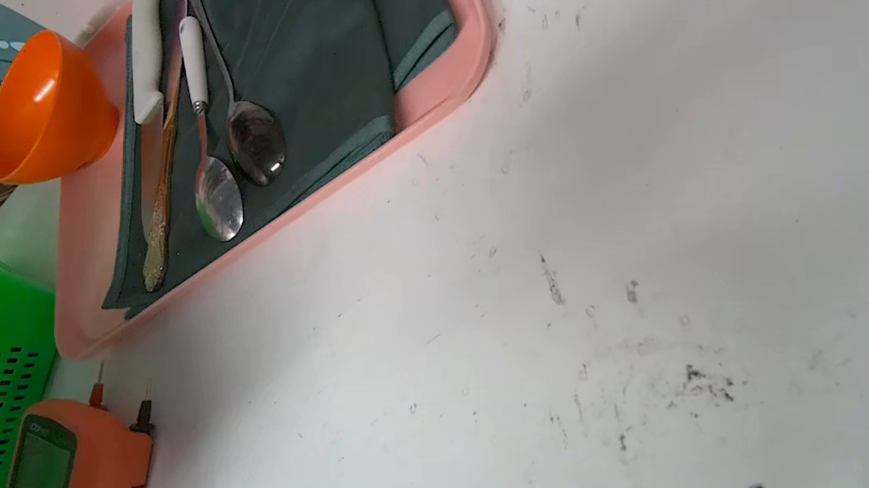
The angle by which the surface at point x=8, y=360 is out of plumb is 14 degrees.
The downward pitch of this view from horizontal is 54 degrees.
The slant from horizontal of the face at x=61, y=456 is 1 degree.
